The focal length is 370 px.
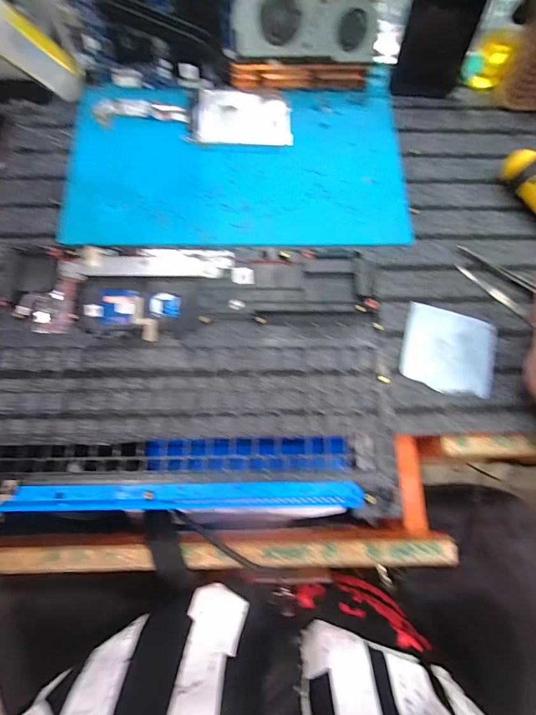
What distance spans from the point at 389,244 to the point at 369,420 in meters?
0.179

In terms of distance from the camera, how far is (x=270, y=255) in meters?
0.365

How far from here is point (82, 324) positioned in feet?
1.105

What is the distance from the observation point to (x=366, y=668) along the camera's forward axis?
280 millimetres

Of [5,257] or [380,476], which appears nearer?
[380,476]

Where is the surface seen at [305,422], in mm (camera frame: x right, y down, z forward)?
(32, 56, 320)

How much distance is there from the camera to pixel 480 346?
0.346m

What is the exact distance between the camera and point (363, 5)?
1.253 ft

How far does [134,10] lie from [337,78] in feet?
0.723

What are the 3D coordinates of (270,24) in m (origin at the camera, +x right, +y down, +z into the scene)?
(0.002, -0.344, 0.388)

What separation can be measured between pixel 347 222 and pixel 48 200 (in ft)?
1.002

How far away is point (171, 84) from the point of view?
1.388 ft

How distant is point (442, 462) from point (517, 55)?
36.03 inches

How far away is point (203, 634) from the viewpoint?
29.3 centimetres

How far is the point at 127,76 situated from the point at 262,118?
158 millimetres

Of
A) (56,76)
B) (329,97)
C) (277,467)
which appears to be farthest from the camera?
(329,97)

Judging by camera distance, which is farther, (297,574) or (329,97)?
(329,97)

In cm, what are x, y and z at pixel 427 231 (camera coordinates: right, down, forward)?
(16.2, -12.8, 38.1)

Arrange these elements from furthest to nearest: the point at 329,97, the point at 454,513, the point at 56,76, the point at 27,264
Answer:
the point at 454,513 > the point at 329,97 > the point at 27,264 > the point at 56,76

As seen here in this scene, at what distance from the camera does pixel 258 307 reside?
13.67 inches

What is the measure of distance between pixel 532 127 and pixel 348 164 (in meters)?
0.231

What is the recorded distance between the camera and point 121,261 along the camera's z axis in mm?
358

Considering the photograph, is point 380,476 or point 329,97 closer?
point 380,476
